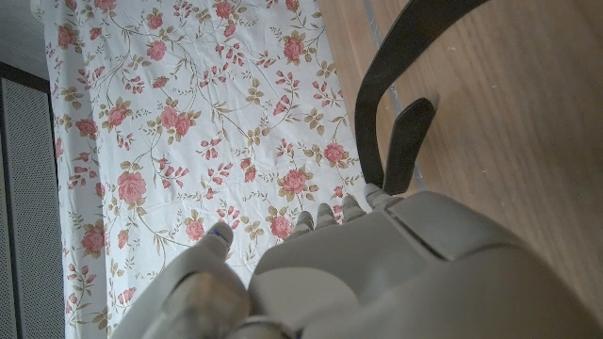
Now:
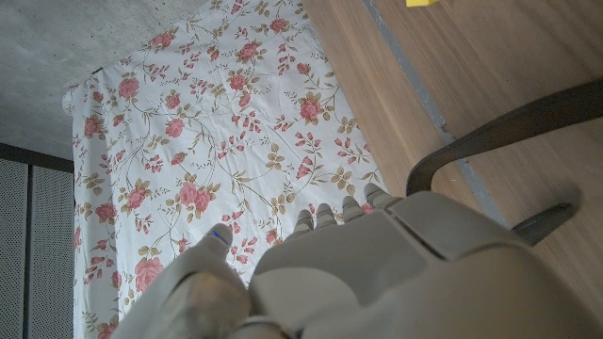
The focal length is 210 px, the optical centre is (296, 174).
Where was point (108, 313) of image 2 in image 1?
[93, 216]
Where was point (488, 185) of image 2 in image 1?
[403, 106]
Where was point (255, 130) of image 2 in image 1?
[238, 63]
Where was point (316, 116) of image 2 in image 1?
[298, 56]
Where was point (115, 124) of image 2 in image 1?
[92, 38]
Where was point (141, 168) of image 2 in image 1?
[122, 87]
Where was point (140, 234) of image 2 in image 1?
[122, 149]
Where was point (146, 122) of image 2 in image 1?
[126, 40]
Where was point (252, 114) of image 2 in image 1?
[236, 46]
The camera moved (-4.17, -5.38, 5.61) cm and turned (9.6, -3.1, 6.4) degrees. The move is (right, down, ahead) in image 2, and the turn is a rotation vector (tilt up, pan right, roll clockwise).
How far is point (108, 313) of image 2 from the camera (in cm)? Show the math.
Match in image 1: (93, 216)
Lens distortion: small, but non-square pixels can throw off triangulation
Depth ~ 52.8 cm
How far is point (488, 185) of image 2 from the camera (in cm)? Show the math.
Match in image 1: (403, 106)
Lens distortion: small
Corrected for the turn = (403, 106) rotated by (-9.6, 3.1, -6.4) degrees = (406, 130)
Parallax in x = 406 - 488 = -82 px
Pixels from centre = 406 - 296 = 110 px
Depth = (focal length * move right - pixels from centre * move ahead) / parallax = (210 * (-4.17) - 110 * 5.61) / (-82) = (-875.7 - 617.1) / (-82) = -1492.8 / (-82) = 18.2 cm
